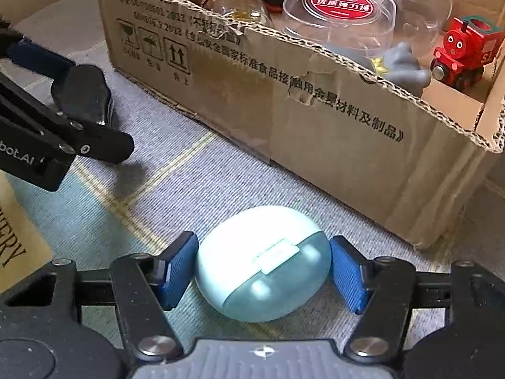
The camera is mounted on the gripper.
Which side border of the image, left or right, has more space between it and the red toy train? Left
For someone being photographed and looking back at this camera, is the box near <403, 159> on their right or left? Left
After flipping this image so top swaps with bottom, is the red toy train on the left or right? Right
